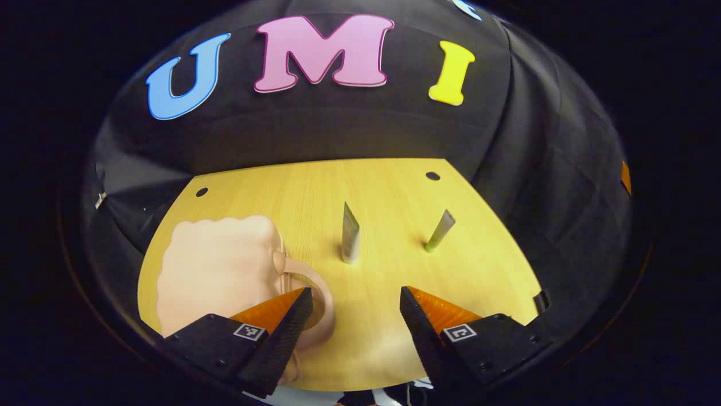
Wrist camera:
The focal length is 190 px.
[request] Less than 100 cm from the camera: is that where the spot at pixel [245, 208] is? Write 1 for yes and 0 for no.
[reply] 1
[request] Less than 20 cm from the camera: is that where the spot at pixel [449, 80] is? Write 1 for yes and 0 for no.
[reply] 0
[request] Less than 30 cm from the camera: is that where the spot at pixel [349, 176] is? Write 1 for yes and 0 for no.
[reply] 0
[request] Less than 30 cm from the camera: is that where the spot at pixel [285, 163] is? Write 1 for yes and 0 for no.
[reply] 0
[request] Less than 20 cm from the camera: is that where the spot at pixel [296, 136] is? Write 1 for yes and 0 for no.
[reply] 0
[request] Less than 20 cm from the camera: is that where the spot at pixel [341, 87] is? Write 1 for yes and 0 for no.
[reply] 0
